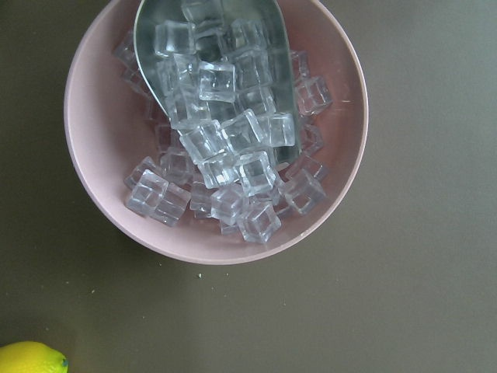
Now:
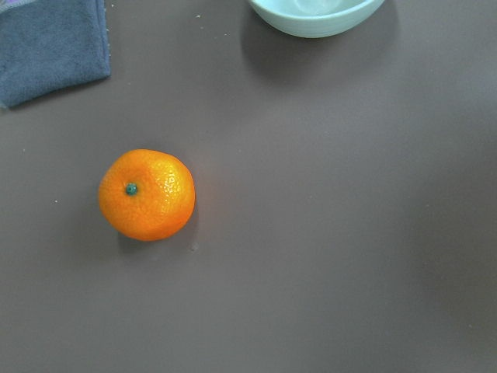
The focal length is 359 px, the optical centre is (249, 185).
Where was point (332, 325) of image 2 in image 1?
out of view
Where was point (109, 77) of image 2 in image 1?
out of view
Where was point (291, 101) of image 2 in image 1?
out of view
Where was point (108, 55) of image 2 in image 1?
out of view
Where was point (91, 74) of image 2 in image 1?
out of view
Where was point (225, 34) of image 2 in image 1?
out of view
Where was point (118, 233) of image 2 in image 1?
out of view
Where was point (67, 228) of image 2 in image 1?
out of view
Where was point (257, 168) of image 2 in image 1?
out of view
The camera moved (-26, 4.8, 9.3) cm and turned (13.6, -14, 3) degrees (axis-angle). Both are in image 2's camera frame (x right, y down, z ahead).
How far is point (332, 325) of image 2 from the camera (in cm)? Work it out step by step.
Same point in image 1: out of view, so can't triangulate
Estimated depth ≈ 26.5 cm
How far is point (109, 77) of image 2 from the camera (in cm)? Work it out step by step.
Same point in image 1: out of view, so can't triangulate
Estimated depth ≈ 35.2 cm
